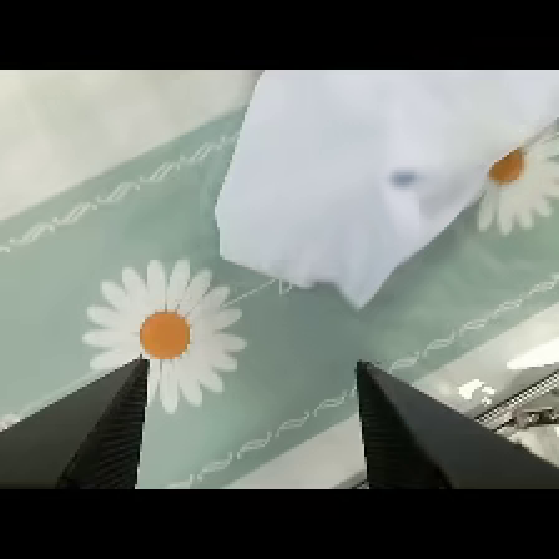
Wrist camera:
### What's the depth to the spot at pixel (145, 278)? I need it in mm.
455 mm

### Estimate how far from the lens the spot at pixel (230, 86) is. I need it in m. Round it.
0.46 m

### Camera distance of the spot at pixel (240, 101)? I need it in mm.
463 mm

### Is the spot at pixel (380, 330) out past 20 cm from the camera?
Yes

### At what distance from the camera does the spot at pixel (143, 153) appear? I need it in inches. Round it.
18 in

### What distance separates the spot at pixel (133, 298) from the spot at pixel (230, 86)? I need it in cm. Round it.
18 cm

